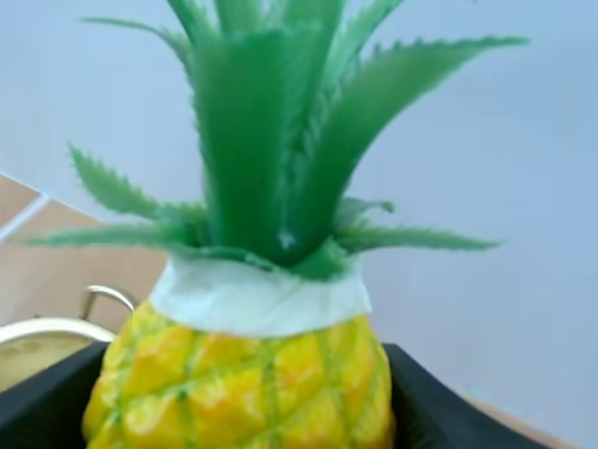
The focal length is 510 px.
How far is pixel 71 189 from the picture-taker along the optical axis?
535mm

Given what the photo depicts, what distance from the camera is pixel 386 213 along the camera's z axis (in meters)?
0.334

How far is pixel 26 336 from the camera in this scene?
365 mm

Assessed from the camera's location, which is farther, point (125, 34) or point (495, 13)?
point (125, 34)

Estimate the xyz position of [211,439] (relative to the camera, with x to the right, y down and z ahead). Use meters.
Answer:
(-0.013, 0.033, 0.077)

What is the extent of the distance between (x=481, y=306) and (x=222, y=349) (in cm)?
30.4

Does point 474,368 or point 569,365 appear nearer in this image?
point 569,365

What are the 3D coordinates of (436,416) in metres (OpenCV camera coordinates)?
(0.022, 0.031, 0.081)

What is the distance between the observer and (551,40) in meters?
0.215

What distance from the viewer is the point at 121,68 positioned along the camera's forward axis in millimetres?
374

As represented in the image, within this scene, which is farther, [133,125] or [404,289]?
[133,125]

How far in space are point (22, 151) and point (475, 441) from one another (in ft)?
1.869

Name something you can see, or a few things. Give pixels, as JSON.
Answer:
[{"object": "pineapple", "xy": [248, 412]}]

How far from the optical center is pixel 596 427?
368mm

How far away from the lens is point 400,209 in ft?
1.079

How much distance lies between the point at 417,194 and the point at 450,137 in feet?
0.163

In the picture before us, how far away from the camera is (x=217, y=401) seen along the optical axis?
0.077 metres

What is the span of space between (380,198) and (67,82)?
277 millimetres
